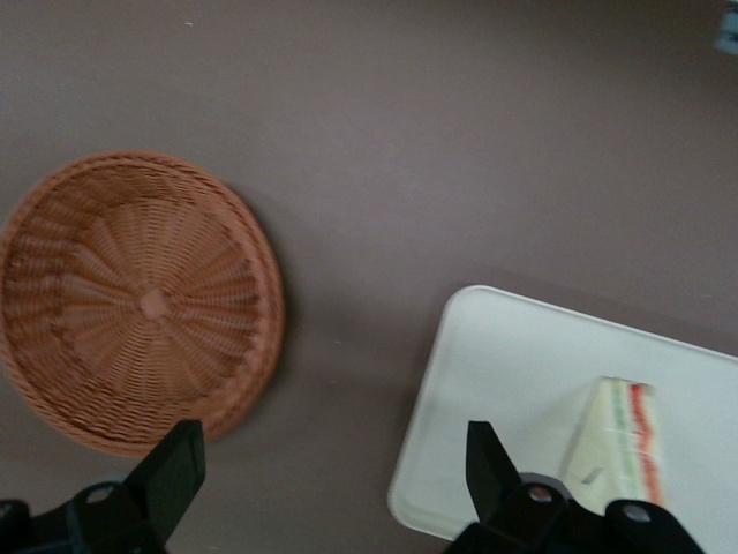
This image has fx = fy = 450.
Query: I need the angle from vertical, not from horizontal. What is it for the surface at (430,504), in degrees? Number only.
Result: 90
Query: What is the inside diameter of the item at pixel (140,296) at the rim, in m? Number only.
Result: 0.273
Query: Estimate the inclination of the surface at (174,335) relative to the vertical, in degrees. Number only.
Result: 90
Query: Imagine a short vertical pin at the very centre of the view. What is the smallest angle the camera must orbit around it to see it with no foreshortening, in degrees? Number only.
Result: 84
